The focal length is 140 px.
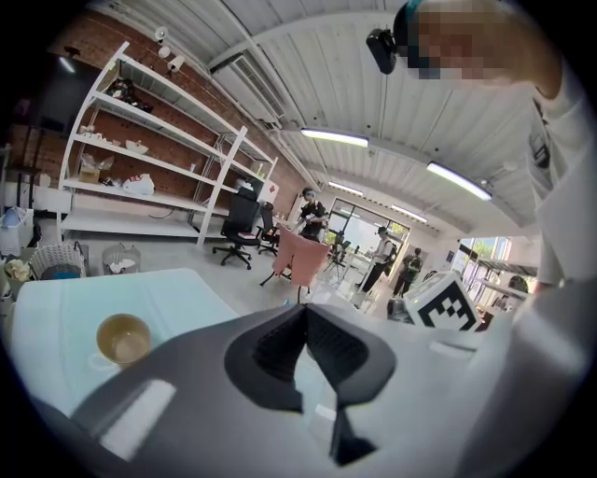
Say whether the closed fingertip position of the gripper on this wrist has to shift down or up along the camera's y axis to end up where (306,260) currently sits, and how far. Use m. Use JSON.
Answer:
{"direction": "down", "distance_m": 0.212}

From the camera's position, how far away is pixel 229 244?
275.6 centimetres

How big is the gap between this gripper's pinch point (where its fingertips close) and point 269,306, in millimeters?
1733

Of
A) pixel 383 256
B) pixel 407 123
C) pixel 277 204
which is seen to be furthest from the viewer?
pixel 277 204

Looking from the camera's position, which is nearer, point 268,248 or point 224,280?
point 224,280

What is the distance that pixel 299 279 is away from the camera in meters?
1.708

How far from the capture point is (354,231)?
15.985 feet

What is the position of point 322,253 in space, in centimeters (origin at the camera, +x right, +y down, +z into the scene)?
(25.7, 17.3, 157.7)

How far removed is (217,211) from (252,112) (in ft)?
7.208

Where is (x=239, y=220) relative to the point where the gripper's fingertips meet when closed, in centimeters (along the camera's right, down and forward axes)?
(-103.2, -34.9, 216.7)

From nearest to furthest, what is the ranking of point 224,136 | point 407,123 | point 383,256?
point 407,123 < point 224,136 < point 383,256

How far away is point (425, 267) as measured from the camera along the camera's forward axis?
12.982 feet

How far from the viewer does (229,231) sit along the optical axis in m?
2.043

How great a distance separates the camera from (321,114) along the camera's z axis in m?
2.272

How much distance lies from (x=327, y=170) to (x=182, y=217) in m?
4.349

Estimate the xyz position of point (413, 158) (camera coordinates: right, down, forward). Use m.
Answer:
(2.079, -1.460, 1.951)

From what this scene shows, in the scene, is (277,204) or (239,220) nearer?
(239,220)

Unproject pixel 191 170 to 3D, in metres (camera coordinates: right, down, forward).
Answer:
(-1.657, -1.044, 1.735)

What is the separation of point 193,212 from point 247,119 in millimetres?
2341

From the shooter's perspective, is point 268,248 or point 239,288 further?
point 268,248

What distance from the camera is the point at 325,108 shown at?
6.886 feet

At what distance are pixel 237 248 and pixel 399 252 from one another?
16.859 ft

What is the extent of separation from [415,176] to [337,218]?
2.838 metres

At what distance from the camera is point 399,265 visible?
433.3cm

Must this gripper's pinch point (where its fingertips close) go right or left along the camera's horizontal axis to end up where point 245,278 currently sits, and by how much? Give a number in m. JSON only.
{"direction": "left", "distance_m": 0.793}

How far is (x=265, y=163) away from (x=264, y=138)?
0.741 metres

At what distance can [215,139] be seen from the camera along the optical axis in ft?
6.989
